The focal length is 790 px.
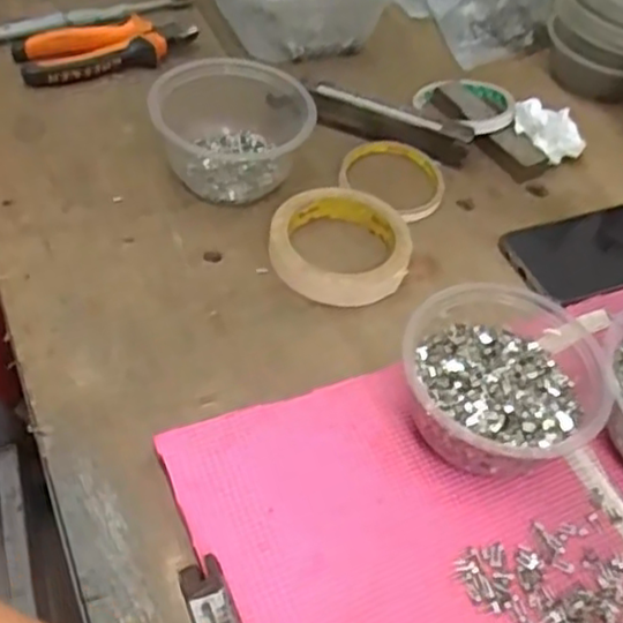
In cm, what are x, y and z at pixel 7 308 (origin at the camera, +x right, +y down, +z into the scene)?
(-19.0, -0.2, 50.5)

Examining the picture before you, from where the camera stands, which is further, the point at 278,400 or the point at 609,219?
the point at 609,219

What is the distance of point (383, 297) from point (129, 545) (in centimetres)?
23.2

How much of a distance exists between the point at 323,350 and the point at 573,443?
0.556 feet

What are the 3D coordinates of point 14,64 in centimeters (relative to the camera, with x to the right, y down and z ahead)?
(-24.0, -20.0, 65.6)

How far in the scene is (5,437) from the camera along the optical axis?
3.334 ft

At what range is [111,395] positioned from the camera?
46.6cm

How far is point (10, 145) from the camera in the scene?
23.84 inches

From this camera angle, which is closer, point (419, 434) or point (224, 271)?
point (419, 434)

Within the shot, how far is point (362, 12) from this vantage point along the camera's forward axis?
70.8 centimetres

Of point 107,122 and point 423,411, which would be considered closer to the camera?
point 423,411

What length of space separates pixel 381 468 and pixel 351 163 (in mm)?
277

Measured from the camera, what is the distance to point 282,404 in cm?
47.3

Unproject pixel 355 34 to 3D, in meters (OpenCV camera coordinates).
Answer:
(0.040, -0.249, 0.719)

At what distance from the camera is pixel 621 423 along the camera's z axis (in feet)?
1.49

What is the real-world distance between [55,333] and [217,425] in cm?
12.1

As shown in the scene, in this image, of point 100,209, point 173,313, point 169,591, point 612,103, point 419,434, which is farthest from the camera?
point 612,103

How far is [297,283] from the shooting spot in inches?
21.04

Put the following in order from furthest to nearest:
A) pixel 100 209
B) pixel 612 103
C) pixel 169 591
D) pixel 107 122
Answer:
pixel 612 103
pixel 107 122
pixel 100 209
pixel 169 591

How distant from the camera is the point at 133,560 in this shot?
0.41 m

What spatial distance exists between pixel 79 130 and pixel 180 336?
0.22 m

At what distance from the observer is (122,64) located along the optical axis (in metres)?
0.67

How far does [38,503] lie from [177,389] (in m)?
0.66
